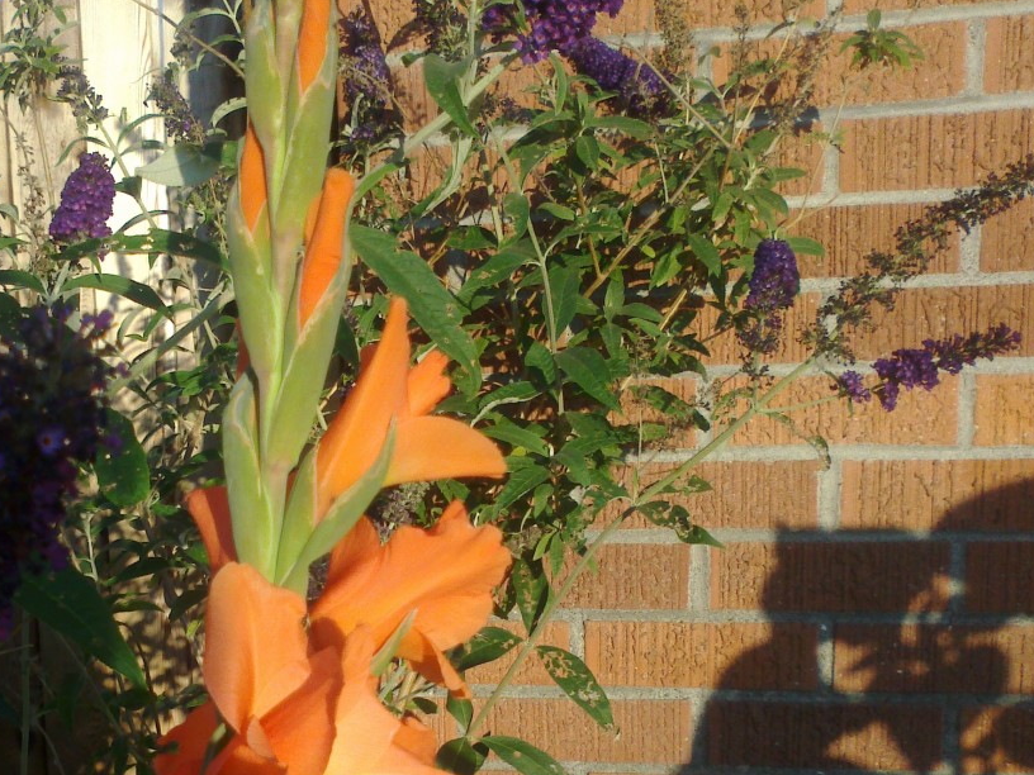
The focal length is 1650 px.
Estimate depth: the orange gladiolus flower at (314, 738). Tell me briefly.

The camera is separated from the orange gladiolus flower at (314, 738) by 0.48 m.

What's the distance from my viewpoint to the orange petal at (366, 408)? Tell me briefly.

Relative to the camera, the orange petal at (366, 408) sits at a depth of 0.50 m.

Estimate the camera's range to point (1015, 451). Tell me briefly.

Looking through the camera, point (1015, 451) is about 1.26 m away.

Please estimate how far the orange petal at (366, 408) lies from point (1015, 451). Tell me briefly.

From the orange petal at (366, 408) to point (1015, 451) it is 0.93 m.

